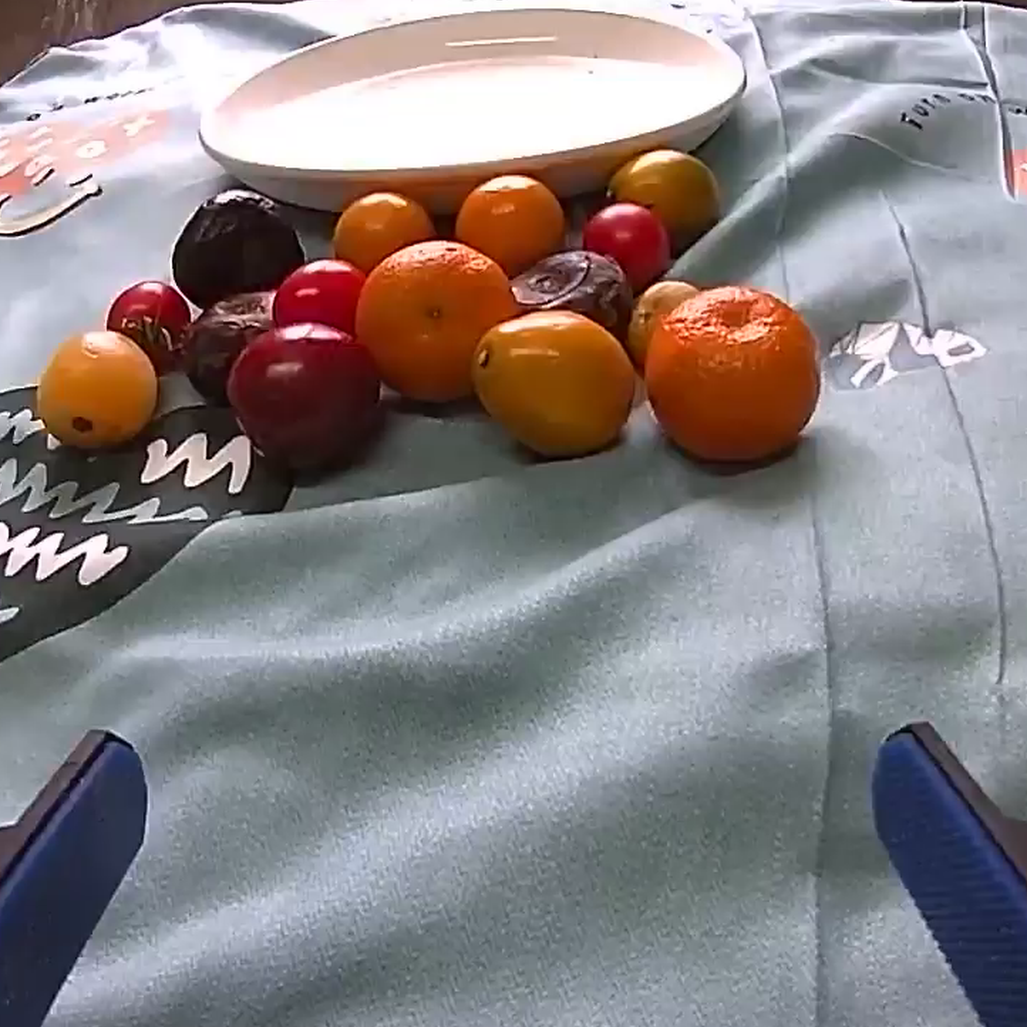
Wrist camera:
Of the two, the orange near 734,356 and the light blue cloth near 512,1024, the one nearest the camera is the light blue cloth.
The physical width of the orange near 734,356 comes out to 4.5 cm.
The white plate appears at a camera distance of 42.5 cm.
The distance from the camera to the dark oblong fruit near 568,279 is 26.1 cm.
